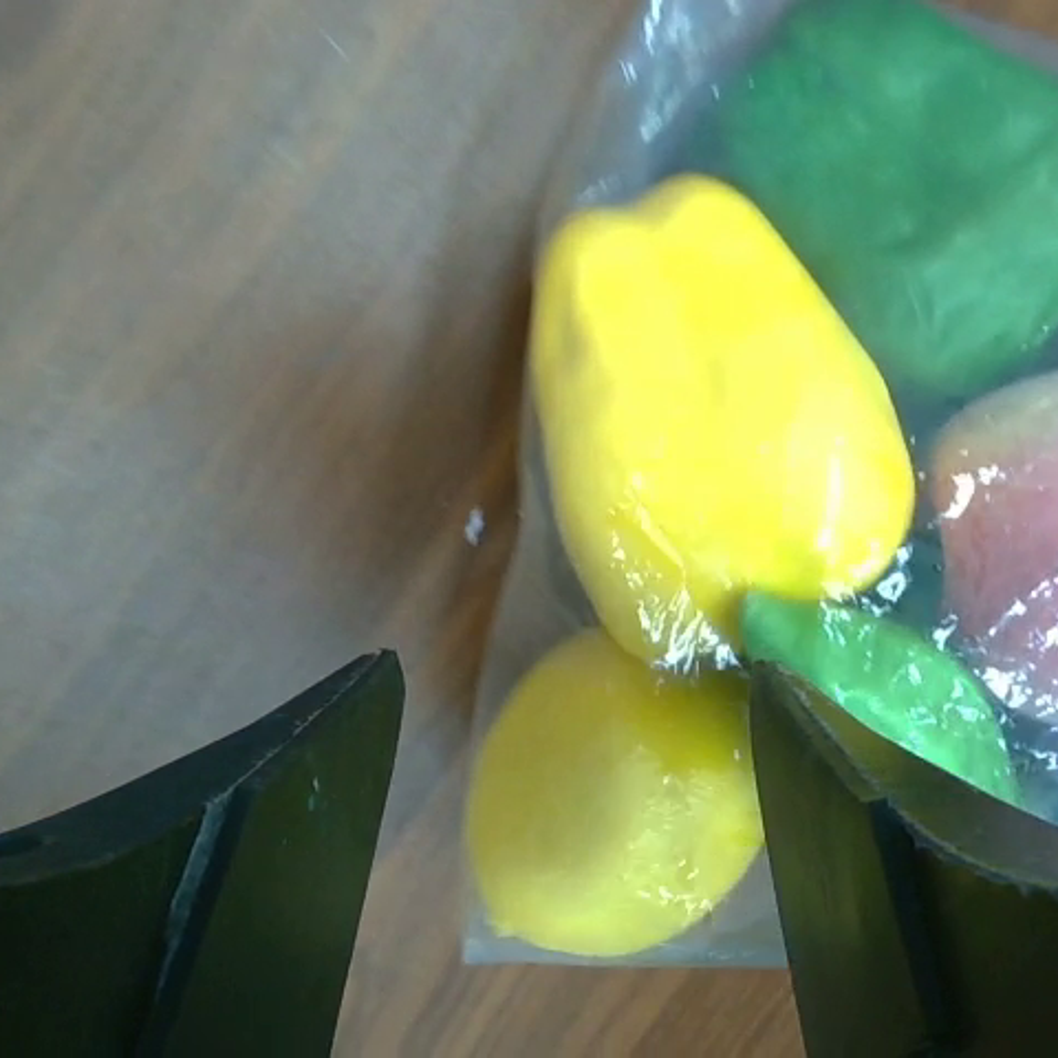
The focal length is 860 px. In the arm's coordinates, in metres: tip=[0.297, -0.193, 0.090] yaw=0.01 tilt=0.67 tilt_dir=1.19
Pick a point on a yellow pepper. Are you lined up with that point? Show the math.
Yellow pepper: pixel (726, 450)
Spot straight below the gripper: (498, 566)
Offset right in the picture: about 0.026 m
Offset up in the picture: about 0.039 m
Picture right, in the arm's axes = (cos(yaw), sin(yaw)) = (cos(0.01), sin(0.01)) = (1.000, 0.010)
Picture up, in the arm's axes = (-sin(yaw), cos(yaw)) = (-0.010, 1.000)
Move = offset right * picture right + offset up * picture up = 0.026 * (1.000, 0.010) + 0.039 * (-0.010, 1.000) = (0.026, 0.039) m
Goal = tip + move = (0.297, -0.193) + (0.026, 0.039) = (0.323, -0.154) m
Distance to move = sqrt(0.026^2 + 0.039^2) = 0.047 m
Lined up (within 0.02 m)? 0.047 >= 0.02, so no
